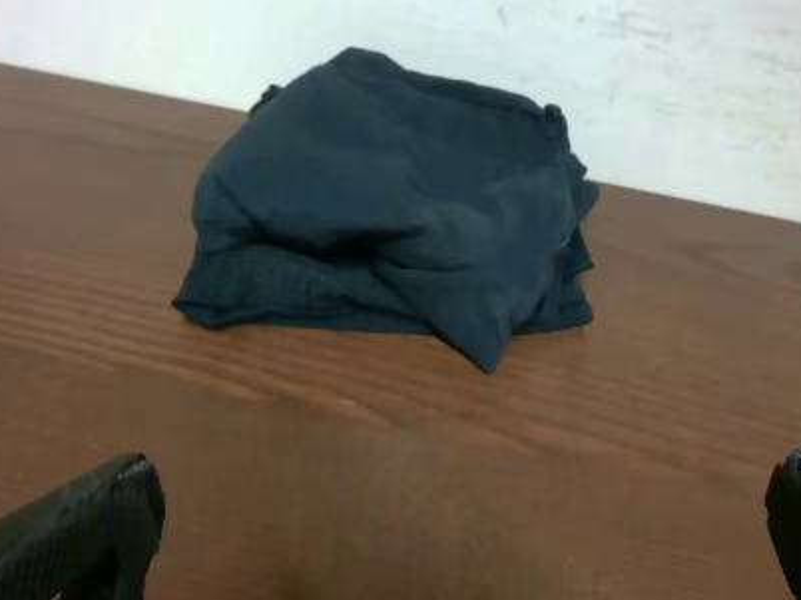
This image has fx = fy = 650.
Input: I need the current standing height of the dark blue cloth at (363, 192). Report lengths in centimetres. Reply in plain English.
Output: In this pose, the height of the dark blue cloth at (363, 192) is 9.4 centimeters.
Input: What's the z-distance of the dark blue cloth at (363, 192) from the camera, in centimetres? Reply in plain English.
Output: The dark blue cloth at (363, 192) appears at a camera distance of 34.7 centimeters.
